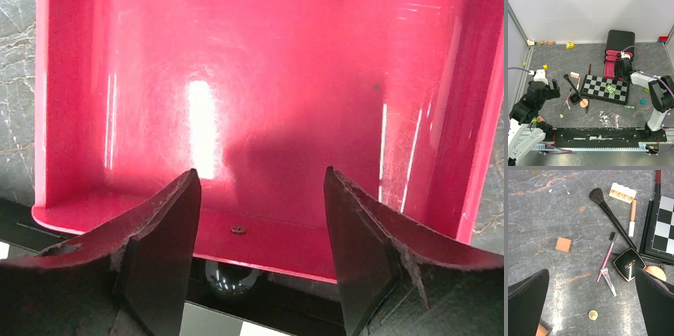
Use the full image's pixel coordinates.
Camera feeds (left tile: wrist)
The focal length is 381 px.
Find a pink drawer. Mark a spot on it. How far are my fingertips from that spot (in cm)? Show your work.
Where the fingertips would meet: at (261, 178), depth ~ 15.0 cm
Pink drawer: at (281, 55), depth ~ 16.5 cm
Ahead = object depth - fingertip depth = 16.5 - 15.0 = 1.5 cm
Right of the fingertips ~ 0.9 cm
Down from the fingertips ~ -5.2 cm
Straight-line distance = sqrt(ahead**2 + right**2 + down**2) = sqrt(1.5**2 + 0.9**2 + (-5.2)**2) = 5.5 cm
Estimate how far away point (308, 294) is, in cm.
17.3
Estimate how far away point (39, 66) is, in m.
0.148
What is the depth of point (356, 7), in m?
0.157
